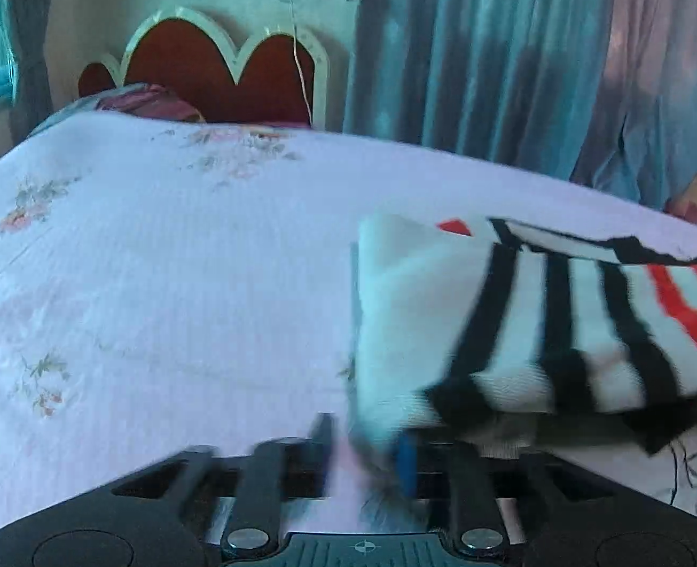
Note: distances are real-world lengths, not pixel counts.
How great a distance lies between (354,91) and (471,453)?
4.863 feet

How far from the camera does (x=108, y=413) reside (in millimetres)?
140

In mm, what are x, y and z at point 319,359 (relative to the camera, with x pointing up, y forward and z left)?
(-34, 179, 13)

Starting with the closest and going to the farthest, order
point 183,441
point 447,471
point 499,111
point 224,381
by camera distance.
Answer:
point 447,471
point 183,441
point 224,381
point 499,111

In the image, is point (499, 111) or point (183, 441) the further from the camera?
point (499, 111)

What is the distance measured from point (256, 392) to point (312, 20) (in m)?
1.551

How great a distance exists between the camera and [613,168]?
4.006 ft

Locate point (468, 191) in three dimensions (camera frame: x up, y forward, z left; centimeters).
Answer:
(8.7, 35.3, -10.9)

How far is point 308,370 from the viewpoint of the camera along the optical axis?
173 mm

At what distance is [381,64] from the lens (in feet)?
4.237

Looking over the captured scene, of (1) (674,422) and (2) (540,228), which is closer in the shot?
(1) (674,422)

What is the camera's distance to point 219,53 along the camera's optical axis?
1.383 meters

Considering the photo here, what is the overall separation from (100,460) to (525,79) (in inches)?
59.71

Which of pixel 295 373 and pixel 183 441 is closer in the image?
pixel 183 441

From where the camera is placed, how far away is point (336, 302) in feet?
0.700

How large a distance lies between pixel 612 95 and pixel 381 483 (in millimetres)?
1584

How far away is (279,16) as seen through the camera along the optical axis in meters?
1.302

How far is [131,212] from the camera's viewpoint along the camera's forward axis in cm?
28.3

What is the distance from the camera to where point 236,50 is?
137.5 centimetres

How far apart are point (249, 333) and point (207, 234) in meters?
0.104

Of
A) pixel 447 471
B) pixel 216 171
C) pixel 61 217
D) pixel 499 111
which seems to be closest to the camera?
pixel 447 471

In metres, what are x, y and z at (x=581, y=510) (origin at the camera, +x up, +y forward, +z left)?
(-0.042, 0.057, -0.044)

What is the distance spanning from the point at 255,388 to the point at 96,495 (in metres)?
0.102
